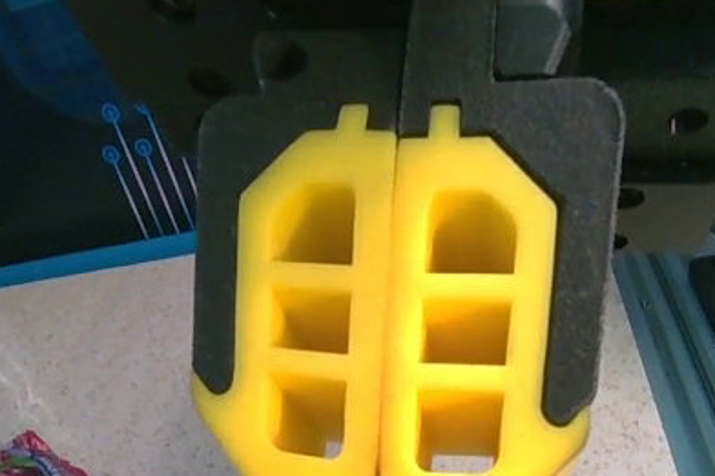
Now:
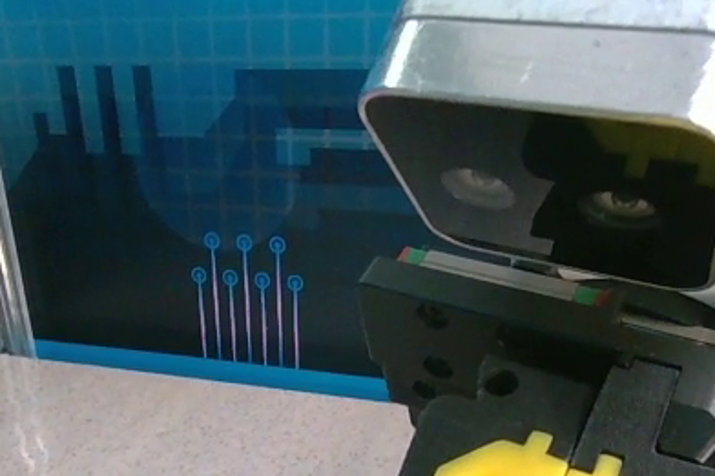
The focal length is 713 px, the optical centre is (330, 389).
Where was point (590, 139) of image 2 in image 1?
moved
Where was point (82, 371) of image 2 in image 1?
[29, 289]
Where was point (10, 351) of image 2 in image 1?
out of view
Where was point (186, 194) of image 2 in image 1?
[66, 69]
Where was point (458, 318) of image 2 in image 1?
moved
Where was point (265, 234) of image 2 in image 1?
hidden
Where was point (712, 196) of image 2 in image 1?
moved
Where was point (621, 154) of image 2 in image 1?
moved
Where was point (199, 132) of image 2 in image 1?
out of view
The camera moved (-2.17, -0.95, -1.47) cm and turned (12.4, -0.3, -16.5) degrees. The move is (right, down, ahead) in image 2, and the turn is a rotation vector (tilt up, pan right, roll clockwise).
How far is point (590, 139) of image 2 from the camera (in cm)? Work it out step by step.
Same point in image 1: it moved, so can't triangulate
Depth: about 7.3 cm
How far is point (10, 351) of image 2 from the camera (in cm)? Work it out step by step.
Same point in image 1: out of view, so can't triangulate
Depth: about 85.4 cm
